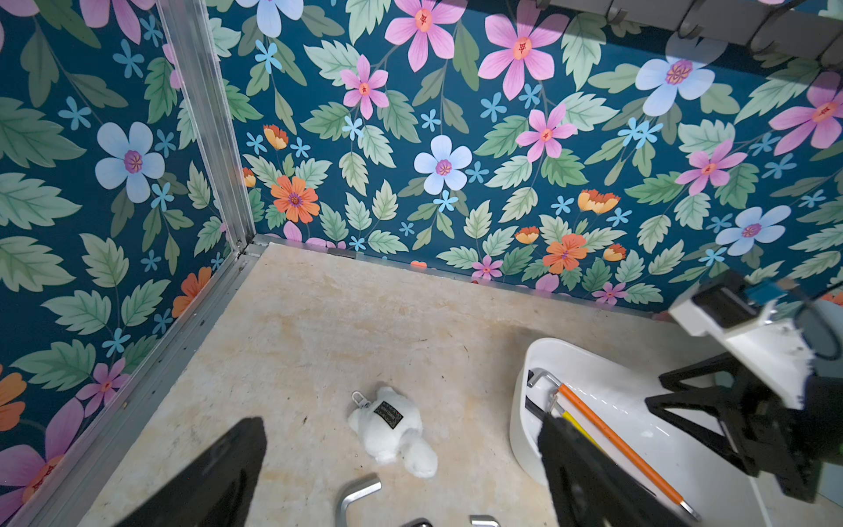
In the approach direction, what's the distance between the fingertips and the small white plush toy?
15.0 cm
quick check: the small white plush toy left or right of the tool tip
left
